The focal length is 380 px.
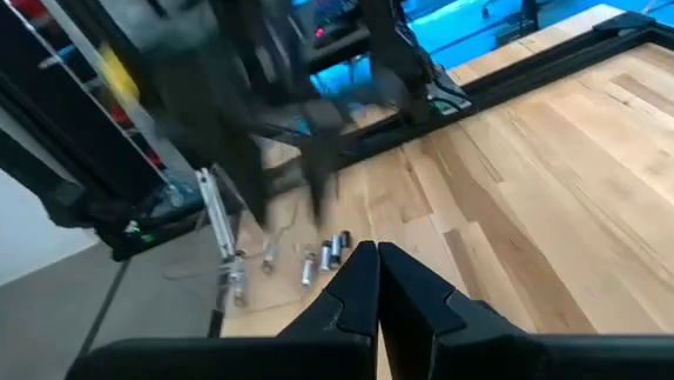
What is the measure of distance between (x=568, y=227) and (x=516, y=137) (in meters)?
0.184

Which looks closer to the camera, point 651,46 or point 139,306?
point 651,46

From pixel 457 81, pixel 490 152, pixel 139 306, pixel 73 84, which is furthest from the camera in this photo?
pixel 73 84

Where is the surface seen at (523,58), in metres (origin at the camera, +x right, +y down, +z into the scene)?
(0.343, -0.242, 0.692)

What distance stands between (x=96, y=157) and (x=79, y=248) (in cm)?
74.5

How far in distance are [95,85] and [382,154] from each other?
2.267 metres

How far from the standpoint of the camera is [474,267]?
1.373 ft

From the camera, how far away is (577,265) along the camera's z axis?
372mm

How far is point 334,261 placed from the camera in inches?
19.73

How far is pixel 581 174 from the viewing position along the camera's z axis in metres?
0.450

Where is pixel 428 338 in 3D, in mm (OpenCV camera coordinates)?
(15, 24, 62)

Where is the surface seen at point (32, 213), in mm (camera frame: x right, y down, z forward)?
(-2023, 156, 2570)

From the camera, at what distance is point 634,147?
446 mm

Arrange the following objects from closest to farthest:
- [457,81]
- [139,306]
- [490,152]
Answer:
[490,152] → [457,81] → [139,306]

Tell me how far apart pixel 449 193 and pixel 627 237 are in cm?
20.5

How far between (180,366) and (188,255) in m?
0.691

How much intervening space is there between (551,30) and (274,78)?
2.301 ft

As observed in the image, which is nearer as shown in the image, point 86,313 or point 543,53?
point 543,53

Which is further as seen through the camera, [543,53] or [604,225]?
[543,53]

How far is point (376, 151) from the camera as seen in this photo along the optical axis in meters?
0.654

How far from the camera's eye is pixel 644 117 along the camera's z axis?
1.559 ft

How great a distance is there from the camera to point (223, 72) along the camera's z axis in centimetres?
21.6

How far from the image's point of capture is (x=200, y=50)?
0.672 feet
